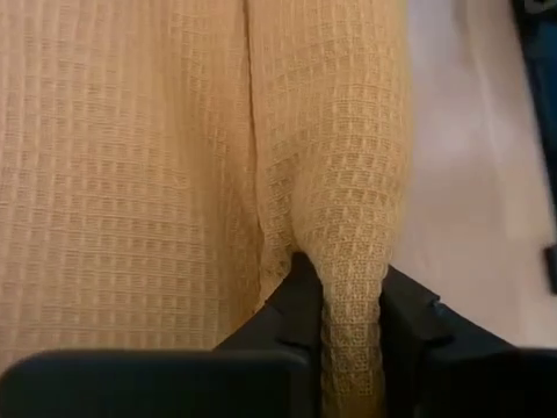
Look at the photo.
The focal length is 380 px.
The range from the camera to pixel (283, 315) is 69 mm.
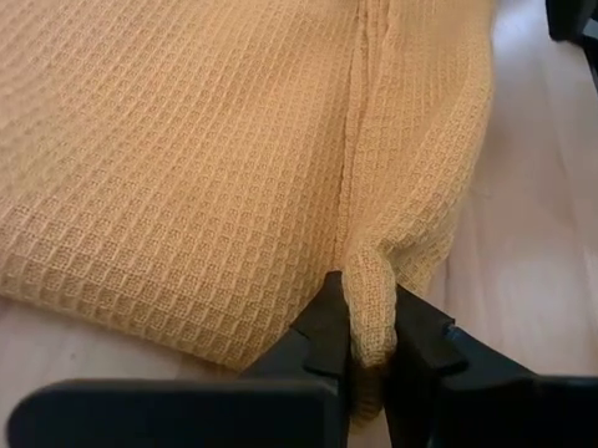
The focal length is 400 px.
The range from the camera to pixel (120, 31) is 123 mm.
